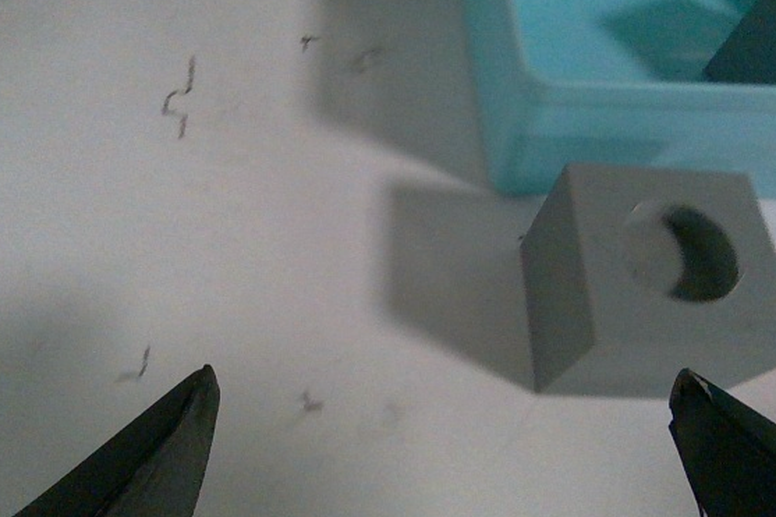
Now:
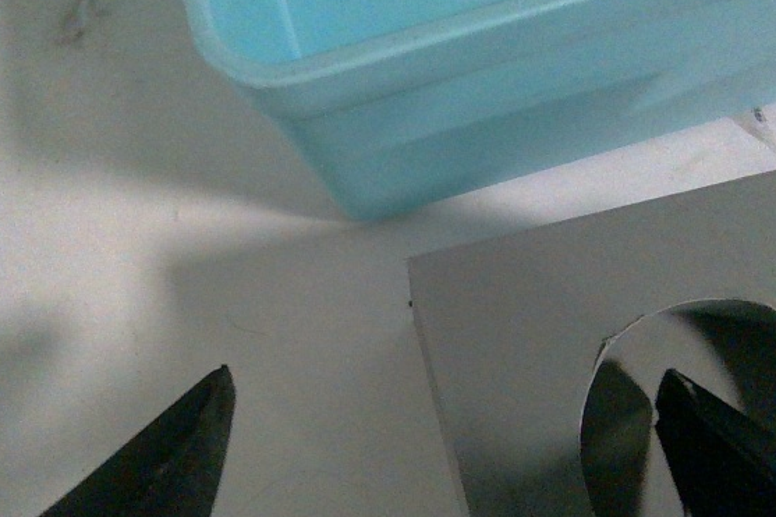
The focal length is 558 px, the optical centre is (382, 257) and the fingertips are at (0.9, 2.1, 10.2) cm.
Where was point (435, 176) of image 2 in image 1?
[556, 169]
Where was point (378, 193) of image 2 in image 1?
[528, 169]
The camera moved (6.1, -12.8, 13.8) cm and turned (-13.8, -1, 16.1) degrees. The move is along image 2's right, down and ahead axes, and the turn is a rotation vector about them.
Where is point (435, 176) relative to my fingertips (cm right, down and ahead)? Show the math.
Match in image 1: (556, 169)
Lens distortion: small
Corrected for the turn = (556, 169) rotated by (13.8, 1, -16.1) degrees = (528, -28)
Disparity in y = -28 − 176 = -204 px
Pixels from centre = -28 − 257 = -285 px
Depth = (focal length × move down − pixels from centre × move ahead) / disparity = (558 × (-12.8) − (-285) × 13.8) / (-204) = (-7142.4 − (-3933)) / (-204) = -3209.4 / (-204) = 15.7 cm
Right of the camera = (x − centre x) × depth / focal length = (435 − 382) × 15.7 / 558 = 1.5 cm
Down from the camera = (y − centre y) × depth / focal length = (176 − 257) × 15.7 / 558 = -2.3 cm
Offset = (right, down, depth) − fingertips = (1.5, -2.3, 15.7) − (0.9, 2.1, 10.2) = (0.6, -4.4, 5.5) cm
Between the fingers? no
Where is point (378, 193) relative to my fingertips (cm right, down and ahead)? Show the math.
Match in image 1: (528, 169)
Lens distortion: small
Corrected for the turn = (528, 169) rotated by (13.8, 1, -16.1) degrees = (498, -19)
Disparity in y = -19 − 193 = -212 px
Pixels from centre = -19 − 257 = -276 px
Depth = (focal length × move down − pixels from centre × move ahead) / disparity = (558 × (-12.8) − (-276) × 13.8) / (-212) = (-7142.4 − (-3808.8)) / (-212) = -3333.6 / (-212) = 15.7 cm
Right of the camera = (x − centre x) × depth / focal length = (378 − 382) × 15.7 / 558 = -0.1 cm
Down from the camera = (y − centre y) × depth / focal length = (193 − 257) × 15.7 / 558 = -1.8 cm
Offset = (right, down, depth) − fingertips = (-0.1, -1.8, 15.7) − (0.9, 2.1, 10.2) = (-1.0, -3.9, 5.5) cm
Between the fingers? no
